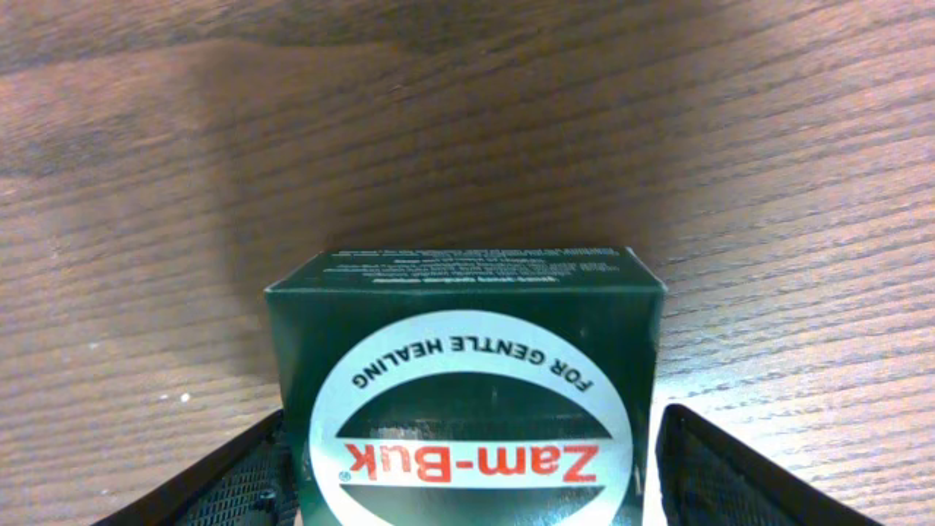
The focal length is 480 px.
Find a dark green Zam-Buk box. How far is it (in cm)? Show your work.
Pixel: (465, 355)
Opposite edges: (282, 387), (650, 387)
Size in the image = 650 - 282 = 368 px
True size ~ 6.1 cm
Distance from the camera = focal length * true size / size in the image = 480 * 6.1 / 368 = 8.0 cm
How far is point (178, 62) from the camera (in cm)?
9.0
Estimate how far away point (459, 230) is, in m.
0.10
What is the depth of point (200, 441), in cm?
11.3
